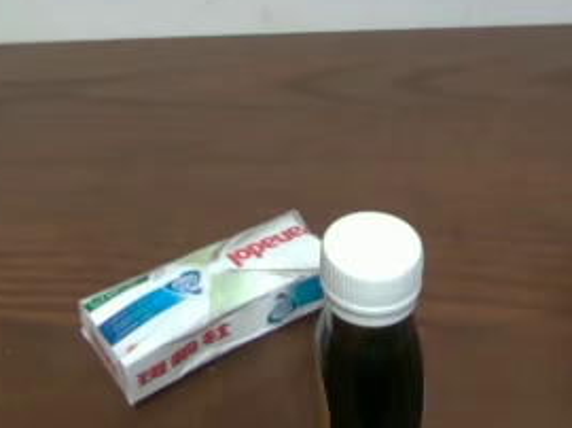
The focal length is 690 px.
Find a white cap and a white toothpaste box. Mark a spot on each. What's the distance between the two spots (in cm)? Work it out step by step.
White cap: pixel (373, 246), depth ≈ 19.7 cm
White toothpaste box: pixel (170, 318), depth ≈ 28.7 cm
Difference in the image plane ≈ 8.0 cm
Depth difference = 28.7 − 19.7 = 9.0 cm
Distance = √(difference in the image plane² + depth difference²) = √(8.0² + 9.0²) = 12.0 cm
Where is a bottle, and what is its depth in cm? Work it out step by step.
Pixel: (369, 357)
Edge pixels: (316, 367), (422, 367)
Apparent span = 422 − 316 = 106 px
Actual span ≈ 3.2 cm
Depth = focal length × actual span / apparent span = 690 × 3.2 / 106 = 20.8 cm
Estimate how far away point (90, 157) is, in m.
0.467
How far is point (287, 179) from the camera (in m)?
0.428
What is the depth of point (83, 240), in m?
0.392
